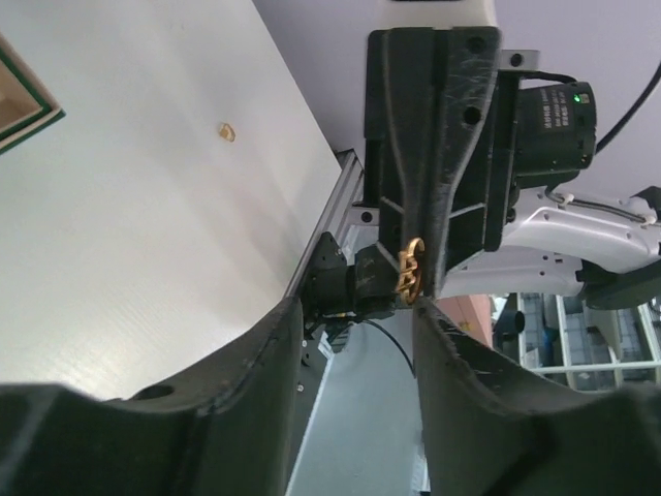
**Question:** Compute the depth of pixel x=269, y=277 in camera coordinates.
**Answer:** 55.5 cm.

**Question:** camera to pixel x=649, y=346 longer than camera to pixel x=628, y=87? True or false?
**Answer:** True.

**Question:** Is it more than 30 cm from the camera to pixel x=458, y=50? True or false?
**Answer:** False.

